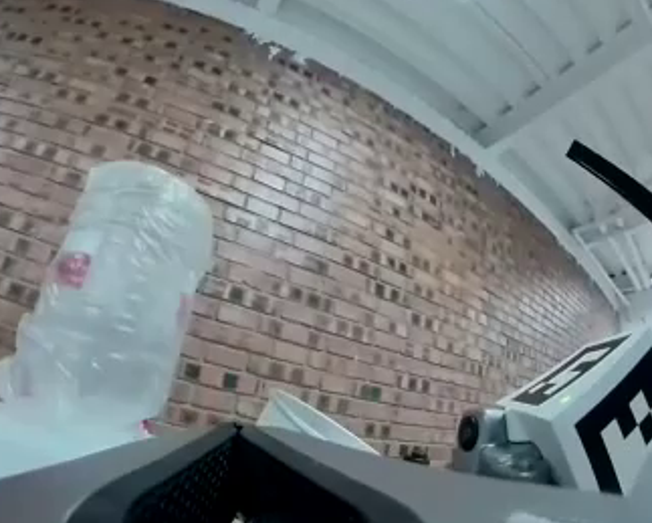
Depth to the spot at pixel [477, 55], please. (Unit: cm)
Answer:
The camera is 164.5 centimetres from the spot at pixel [477, 55].
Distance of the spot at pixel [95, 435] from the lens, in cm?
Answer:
Estimated at 29.7 centimetres.
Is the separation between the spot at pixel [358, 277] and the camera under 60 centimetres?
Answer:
No.
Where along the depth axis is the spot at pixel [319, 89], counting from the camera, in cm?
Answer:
Its depth is about 128.6 centimetres.
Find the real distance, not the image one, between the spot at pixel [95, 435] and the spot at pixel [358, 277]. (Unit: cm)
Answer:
Somewhere around 89.2 centimetres.
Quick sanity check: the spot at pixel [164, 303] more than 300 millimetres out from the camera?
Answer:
Yes.
